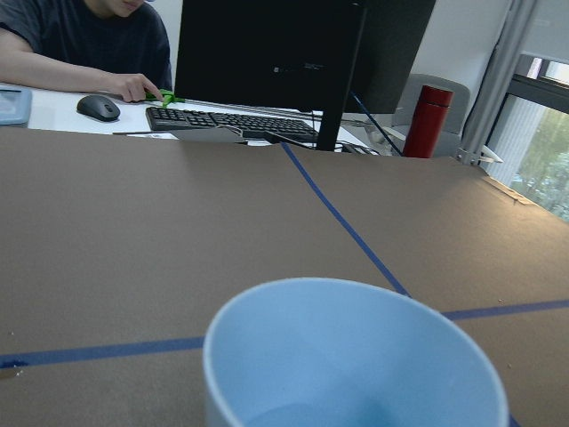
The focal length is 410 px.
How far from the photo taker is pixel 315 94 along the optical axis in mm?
815

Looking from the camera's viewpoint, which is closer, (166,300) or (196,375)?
(196,375)

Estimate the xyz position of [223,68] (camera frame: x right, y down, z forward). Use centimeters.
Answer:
(-10.5, -24.5, 70.4)

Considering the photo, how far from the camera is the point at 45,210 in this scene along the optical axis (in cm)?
38.7

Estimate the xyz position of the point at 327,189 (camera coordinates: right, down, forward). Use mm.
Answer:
(59, -32, 564)

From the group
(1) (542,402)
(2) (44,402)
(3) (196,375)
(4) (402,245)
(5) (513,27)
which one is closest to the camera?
(2) (44,402)

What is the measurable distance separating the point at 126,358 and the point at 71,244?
13.9 centimetres

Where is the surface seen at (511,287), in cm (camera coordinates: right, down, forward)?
(23.8, 8.0, 43.0)

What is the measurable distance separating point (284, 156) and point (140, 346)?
0.42 m

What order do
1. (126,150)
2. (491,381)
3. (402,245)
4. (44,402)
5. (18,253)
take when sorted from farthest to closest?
(126,150) → (402,245) → (18,253) → (44,402) → (491,381)

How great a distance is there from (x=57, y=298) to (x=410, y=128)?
0.75m

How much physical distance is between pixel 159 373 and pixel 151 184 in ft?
0.87

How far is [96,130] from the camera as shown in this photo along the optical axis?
0.86m

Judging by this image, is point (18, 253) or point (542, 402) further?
point (18, 253)

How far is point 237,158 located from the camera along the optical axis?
23.50 inches

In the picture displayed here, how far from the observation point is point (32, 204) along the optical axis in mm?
391

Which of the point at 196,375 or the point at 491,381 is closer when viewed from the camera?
the point at 491,381

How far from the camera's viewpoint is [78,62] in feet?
3.73

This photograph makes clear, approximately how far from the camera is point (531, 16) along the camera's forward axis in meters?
0.69

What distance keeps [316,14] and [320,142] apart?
225 millimetres

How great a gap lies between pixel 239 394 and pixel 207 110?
1013 millimetres

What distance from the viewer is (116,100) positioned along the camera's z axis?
3.482 feet

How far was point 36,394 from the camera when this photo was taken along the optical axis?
227 millimetres
